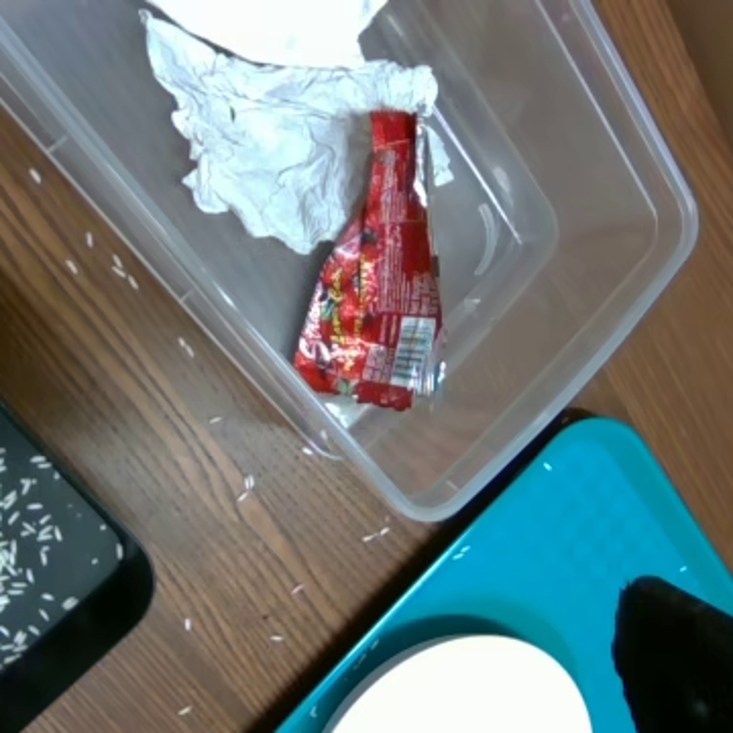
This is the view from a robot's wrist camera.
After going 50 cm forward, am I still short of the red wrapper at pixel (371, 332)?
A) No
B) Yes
A) No

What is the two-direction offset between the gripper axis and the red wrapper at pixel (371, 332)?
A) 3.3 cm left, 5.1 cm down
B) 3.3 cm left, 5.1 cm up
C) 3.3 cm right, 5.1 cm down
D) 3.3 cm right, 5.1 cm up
C) 3.3 cm right, 5.1 cm down

